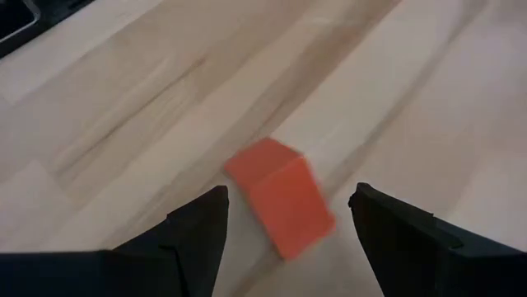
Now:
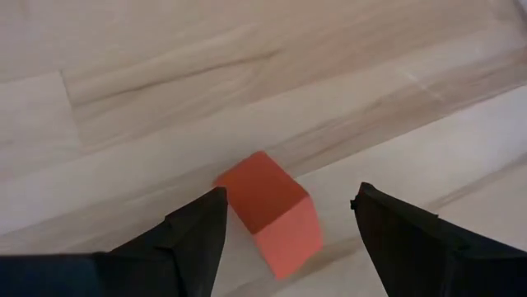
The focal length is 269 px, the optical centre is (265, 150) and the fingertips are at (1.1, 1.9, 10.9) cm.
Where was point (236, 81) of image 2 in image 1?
[181, 93]
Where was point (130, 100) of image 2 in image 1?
[102, 149]
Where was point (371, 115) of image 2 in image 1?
[306, 62]
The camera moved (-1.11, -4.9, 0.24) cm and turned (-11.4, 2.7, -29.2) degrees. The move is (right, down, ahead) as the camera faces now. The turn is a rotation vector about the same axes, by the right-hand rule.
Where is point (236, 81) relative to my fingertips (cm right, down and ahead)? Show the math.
Match in image 1: (181, 93)
Lens distortion: small
With the camera's turn undone = (181, 93) rotated by (11.4, -2.7, 29.2) degrees = (217, -7)
Parallax in y = -7 − 81 = -88 px
Pixels from centre = -7 − 150 = -157 px
Depth = (focal length × move down − pixels from centre × move ahead) ÷ parallax = (269 × (-4.9) − (-157) × 0.24) ÷ (-88) = (-1318.1 − (-37.68)) ÷ (-88) = -1280.42 ÷ (-88) = 14.6 cm
Right of the camera = (x − centre x) × depth ÷ focal length = (236 − 265) × 14.6 ÷ 269 = -1.6 cm
Down from the camera = (y − centre y) × depth ÷ focal length = (81 − 150) × 14.6 ÷ 269 = -3.7 cm
From the fingertips = (right, down, depth) − fingertips = (-1.6, -3.7, 14.6) − (1.1, 1.9, 10.9) = (-2.7, -5.6, 3.7) cm
Is that point where the fingertips would close? no
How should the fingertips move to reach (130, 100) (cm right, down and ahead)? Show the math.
Match in image 1: (102, 149)
Lens distortion: small
With the camera's turn undone = (102, 149) rotated by (11.4, -2.7, 29.2) degrees = (113, 6)
Parallax in y = 6 − 100 = -94 px
Pixels from centre = 6 − 150 = -144 px
Depth = (focal length × move down − pixels from centre × move ahead) ÷ parallax = (269 × (-4.9) − (-144) × 0.24) ÷ (-94) = (-1318.1 − (-34.56)) ÷ (-94) = -1283.54 ÷ (-94) = 13.7 cm
Right of the camera = (x − centre x) × depth ÷ focal length = (130 − 265) × 13.7 ÷ 269 = -6.9 cm
Down from the camera = (y − centre y) × depth ÷ focal length = (100 − 150) × 13.7 ÷ 269 = -2.5 cm
From the fingertips = (right, down, depth) − fingertips = (-6.9, -2.5, 13.7) − (1.1, 1.9, 10.9) = (-8.0, -4.4, 2.8) cm
Is that point where the fingertips would close? no
